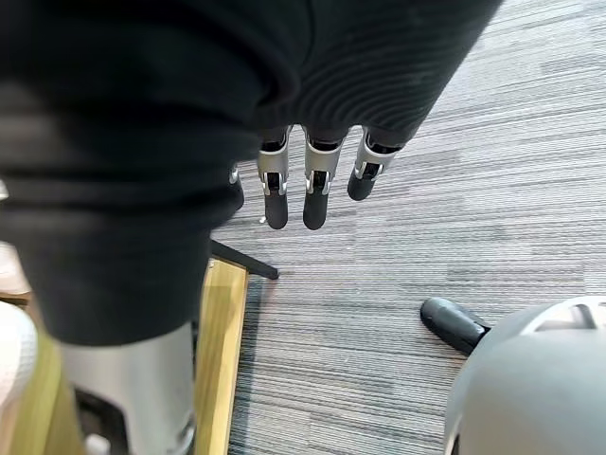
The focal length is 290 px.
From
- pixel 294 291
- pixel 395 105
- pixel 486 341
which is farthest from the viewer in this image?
pixel 294 291

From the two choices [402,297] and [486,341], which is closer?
[486,341]

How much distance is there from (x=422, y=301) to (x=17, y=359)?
0.567 m

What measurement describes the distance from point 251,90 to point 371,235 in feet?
1.939

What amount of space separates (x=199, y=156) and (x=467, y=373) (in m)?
0.200

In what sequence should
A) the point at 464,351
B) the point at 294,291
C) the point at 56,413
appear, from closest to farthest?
1. the point at 56,413
2. the point at 464,351
3. the point at 294,291

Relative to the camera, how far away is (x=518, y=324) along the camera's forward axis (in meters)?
0.187

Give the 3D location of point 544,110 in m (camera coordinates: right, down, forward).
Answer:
(0.484, -0.248, 0.545)

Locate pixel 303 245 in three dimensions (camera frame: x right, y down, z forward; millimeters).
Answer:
(19, 16, 676)

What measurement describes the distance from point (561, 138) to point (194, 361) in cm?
72.2

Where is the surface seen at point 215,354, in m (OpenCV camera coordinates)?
(-0.159, 0.229, 0.564)

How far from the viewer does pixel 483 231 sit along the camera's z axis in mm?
535

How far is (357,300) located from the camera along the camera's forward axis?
0.593m

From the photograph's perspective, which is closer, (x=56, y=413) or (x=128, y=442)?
(x=128, y=442)

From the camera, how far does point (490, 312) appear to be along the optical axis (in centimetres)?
50.0

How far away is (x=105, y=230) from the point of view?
0.045 metres

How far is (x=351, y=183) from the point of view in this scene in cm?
16.5

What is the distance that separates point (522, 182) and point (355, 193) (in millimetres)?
533

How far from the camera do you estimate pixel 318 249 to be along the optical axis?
0.657 metres

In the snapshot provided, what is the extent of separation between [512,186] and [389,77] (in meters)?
0.611

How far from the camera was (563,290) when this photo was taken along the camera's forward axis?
1.530 feet

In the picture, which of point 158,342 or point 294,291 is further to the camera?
point 294,291

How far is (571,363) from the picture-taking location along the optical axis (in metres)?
0.133
